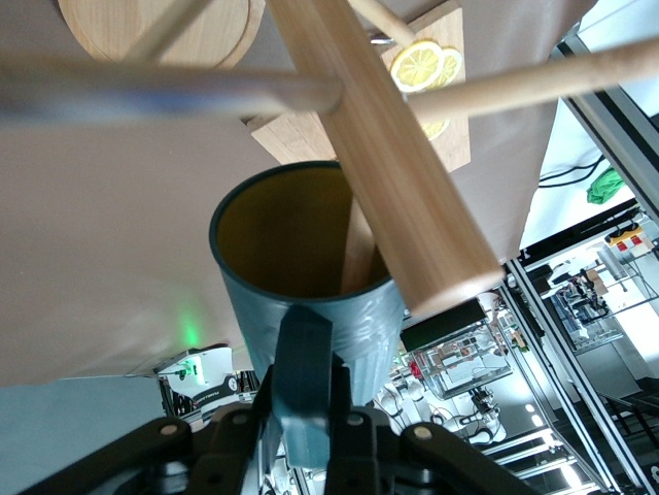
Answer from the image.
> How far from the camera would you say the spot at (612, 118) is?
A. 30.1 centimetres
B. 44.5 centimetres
B. 44.5 centimetres
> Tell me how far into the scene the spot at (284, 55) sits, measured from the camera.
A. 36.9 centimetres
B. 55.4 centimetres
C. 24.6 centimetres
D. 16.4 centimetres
A. 36.9 centimetres
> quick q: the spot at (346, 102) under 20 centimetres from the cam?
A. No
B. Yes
B. Yes
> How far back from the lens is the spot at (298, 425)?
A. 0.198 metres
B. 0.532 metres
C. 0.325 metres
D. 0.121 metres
D. 0.121 metres
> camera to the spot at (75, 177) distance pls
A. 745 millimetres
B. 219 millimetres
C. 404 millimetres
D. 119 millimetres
C. 404 millimetres
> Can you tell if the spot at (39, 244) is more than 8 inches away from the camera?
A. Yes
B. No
A. Yes
